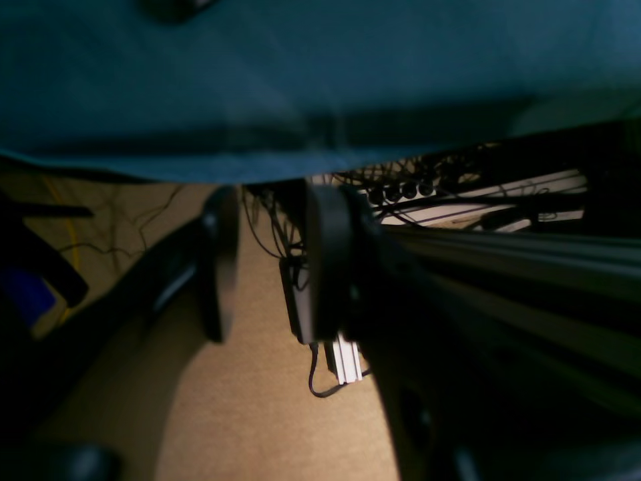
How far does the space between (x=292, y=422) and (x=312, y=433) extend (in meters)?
0.063

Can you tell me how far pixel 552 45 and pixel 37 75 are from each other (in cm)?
25.4

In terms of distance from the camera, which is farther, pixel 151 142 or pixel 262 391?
pixel 262 391

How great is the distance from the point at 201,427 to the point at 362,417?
431 millimetres

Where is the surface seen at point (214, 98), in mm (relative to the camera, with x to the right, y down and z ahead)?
(-51, -69, 172)

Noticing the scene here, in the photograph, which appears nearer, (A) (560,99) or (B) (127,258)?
(A) (560,99)

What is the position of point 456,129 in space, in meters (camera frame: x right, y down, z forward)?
(0.074, -0.061, 0.209)

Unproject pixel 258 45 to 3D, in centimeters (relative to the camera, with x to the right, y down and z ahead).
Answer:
(-3.0, -9.4, 17.3)

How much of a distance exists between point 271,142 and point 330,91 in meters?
0.038

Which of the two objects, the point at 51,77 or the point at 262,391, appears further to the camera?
the point at 262,391

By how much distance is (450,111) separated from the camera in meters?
0.198

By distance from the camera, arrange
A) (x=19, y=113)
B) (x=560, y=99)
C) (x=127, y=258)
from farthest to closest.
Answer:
1. (x=127, y=258)
2. (x=560, y=99)
3. (x=19, y=113)

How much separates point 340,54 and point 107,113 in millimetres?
116

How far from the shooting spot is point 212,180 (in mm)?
187

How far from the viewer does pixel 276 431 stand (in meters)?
0.960

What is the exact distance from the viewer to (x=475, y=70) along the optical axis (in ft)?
0.622

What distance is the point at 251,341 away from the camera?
93.1cm

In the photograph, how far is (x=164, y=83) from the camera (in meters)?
0.168

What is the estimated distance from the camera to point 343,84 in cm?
18.0

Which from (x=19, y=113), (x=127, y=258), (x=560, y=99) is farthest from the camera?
(x=127, y=258)

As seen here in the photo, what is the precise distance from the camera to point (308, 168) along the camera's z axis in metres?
0.202

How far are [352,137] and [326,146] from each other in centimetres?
1.4

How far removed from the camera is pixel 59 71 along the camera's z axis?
0.532 feet
